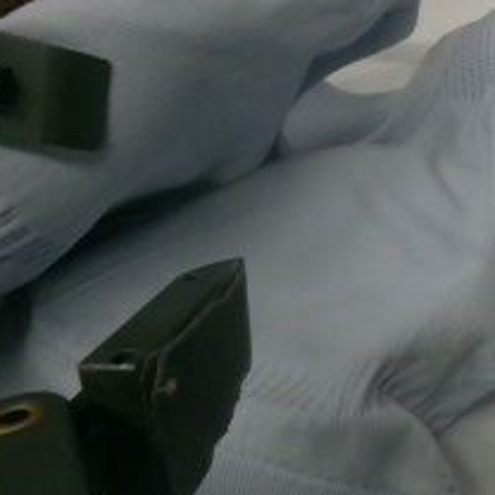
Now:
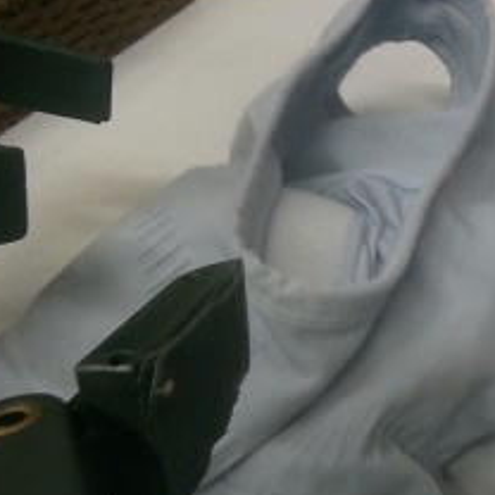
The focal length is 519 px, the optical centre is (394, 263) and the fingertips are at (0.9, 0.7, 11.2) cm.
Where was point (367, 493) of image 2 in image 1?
[366, 447]
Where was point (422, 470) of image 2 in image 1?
[419, 422]
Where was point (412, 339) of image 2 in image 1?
[405, 300]
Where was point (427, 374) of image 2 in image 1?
[420, 332]
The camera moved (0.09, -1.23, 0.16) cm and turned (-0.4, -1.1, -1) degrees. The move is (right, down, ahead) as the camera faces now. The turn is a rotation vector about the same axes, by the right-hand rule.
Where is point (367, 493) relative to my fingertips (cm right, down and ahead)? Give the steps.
Same point in image 1: (366, 447)
Lens distortion: small
With the camera's turn undone = (366, 447) rotated by (0.4, 1.1, 1) degrees = (373, 442)
Parallax in y = 442 - 493 = -51 px
Pixels from centre = 442 - 263 = 179 px
Depth = (focal length · move down - pixels from centre · move ahead) / parallax = (519 · (-1.23) - 179 · 0.16) / (-51) = (-638.37 - 28.64) / (-51) = -667.01 / (-51) = 13.1 cm
Right of the camera = (x - centre x) · depth / focal length = (367 - 394) · 13.1 / 519 = -0.7 cm
Down from the camera = (y - centre y) · depth / focal length = (493 - 263) · 13.1 / 519 = 5.8 cm
From the fingertips = (right, down, depth) - fingertips = (-0.7, 5.8, 13.1) - (0.9, 0.7, 11.2) = (-1.6, 5.1, 1.9) cm
If I closed now, would that point be between the fingertips? no
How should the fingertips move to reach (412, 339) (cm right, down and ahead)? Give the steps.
Same point in image 1: (405, 300)
Lens distortion: small
With the camera's turn undone = (405, 300) rotated by (0.4, 1.1, 1) degrees = (414, 297)
Parallax in y = 297 - 339 = -42 px
Pixels from centre = 297 - 263 = 34 px
Depth = (focal length · move down - pixels from centre · move ahead) / parallax = (519 · (-1.23) - 34 · 0.16) / (-42) = (-638.37 - 5.44) / (-42) = -643.81 / (-42) = 15.3 cm
Right of the camera = (x - centre x) · depth / focal length = (412 - 394) · 15.3 / 519 = 0.5 cm
Down from the camera = (y - centre y) · depth / focal length = (339 - 263) · 15.3 / 519 = 2.2 cm
From the fingertips = (right, down, depth) - fingertips = (0.5, 2.2, 15.3) - (0.9, 0.7, 11.2) = (-0.4, 1.5, 4.1) cm
If I closed now, would that point be between the fingertips? no
